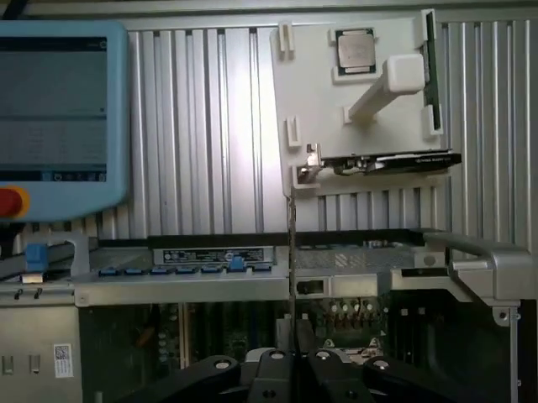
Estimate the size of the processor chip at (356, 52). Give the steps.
Real size ≈ 5.2 cm
Opposite edges: (354, 30), (358, 73)
Apparent size = √((358 - 354)² + (73 - 30)²) = 43 px
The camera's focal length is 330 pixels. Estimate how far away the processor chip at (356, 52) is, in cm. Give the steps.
Distance from the camera = focal length · real size / apparent size = 330 · 5.2 / 43 = 39.9 cm
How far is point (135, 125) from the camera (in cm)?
40.7
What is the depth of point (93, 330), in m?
0.267
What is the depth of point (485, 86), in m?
0.412
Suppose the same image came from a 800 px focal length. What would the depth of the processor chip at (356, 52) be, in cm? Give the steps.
Distance from the camera = focal length · real size / apparent size = 800 · 5.2 / 43 = 96.7 cm
